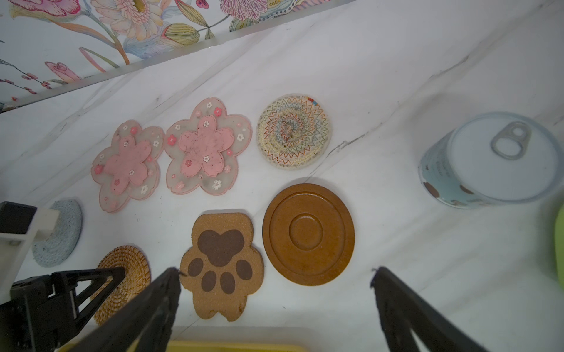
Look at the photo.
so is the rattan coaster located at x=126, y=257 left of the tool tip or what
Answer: yep
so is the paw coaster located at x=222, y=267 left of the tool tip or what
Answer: yep
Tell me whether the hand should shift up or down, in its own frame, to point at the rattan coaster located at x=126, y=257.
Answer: down
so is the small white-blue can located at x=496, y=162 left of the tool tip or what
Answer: nope
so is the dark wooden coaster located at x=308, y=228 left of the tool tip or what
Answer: nope
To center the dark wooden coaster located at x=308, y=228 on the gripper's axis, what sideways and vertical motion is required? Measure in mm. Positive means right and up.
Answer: (43, -82)
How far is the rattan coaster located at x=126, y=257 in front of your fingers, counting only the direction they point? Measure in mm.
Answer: 147
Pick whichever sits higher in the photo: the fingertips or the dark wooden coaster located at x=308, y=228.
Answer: the dark wooden coaster located at x=308, y=228
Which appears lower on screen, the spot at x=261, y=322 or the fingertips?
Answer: the spot at x=261, y=322
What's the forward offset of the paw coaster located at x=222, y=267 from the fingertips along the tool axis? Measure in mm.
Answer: 112
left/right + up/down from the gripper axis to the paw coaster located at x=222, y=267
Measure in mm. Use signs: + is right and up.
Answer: (-65, -135)
